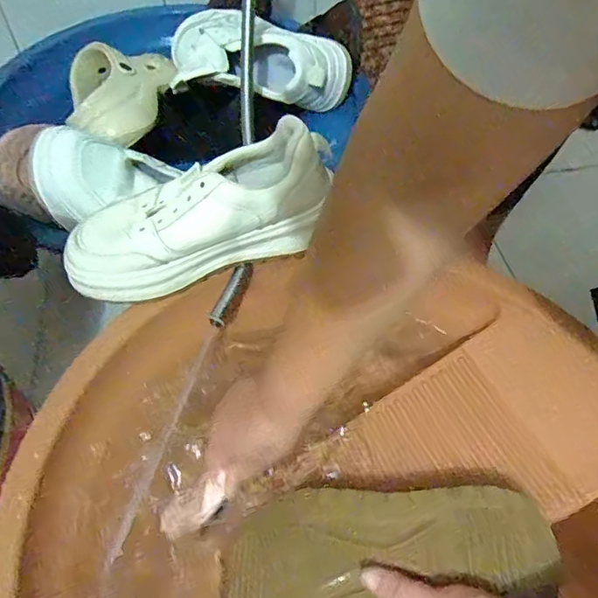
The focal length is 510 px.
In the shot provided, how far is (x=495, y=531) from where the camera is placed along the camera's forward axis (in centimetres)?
35.1

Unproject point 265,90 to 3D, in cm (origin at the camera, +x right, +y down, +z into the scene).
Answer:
(-4.0, -24.6, 59.7)

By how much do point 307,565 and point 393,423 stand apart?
0.14 m

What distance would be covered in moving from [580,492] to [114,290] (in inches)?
16.16

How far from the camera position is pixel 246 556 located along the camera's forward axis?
41.3cm

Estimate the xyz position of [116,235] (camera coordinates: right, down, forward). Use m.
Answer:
(-0.152, -0.053, 0.422)

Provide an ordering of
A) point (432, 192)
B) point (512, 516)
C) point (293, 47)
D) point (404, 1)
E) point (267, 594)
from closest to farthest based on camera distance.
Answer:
1. point (512, 516)
2. point (267, 594)
3. point (432, 192)
4. point (293, 47)
5. point (404, 1)

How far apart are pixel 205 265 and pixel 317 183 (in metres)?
0.12

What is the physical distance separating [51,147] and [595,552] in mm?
560

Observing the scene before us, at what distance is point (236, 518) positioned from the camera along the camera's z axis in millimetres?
435

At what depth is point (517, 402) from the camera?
1.433 ft

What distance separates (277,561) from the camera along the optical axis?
15.78 inches

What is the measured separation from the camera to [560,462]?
16.01 inches

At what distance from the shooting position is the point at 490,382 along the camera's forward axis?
1.471ft

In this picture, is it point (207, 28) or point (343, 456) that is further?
point (207, 28)

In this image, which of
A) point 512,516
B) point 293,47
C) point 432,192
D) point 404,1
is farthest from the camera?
point 404,1

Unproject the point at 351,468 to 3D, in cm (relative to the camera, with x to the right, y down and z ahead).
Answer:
(4.6, 14.9, 44.5)

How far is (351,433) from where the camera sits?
17.99 inches

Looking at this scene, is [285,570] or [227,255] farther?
[227,255]

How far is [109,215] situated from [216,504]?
0.27 metres

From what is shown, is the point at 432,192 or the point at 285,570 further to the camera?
the point at 432,192

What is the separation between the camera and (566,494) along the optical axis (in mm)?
393

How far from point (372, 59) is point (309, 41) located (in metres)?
0.24
